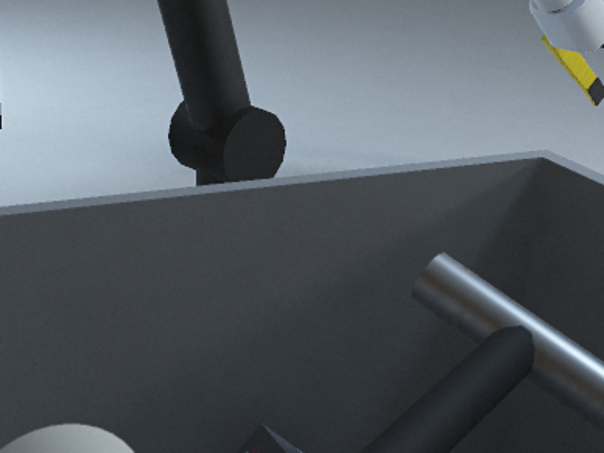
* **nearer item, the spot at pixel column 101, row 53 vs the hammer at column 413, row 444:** The hammer at column 413, row 444.
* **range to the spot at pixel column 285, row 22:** 7.2 feet.
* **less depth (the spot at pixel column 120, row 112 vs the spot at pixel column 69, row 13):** The spot at pixel column 120, row 112.
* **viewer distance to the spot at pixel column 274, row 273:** 1.8 feet.
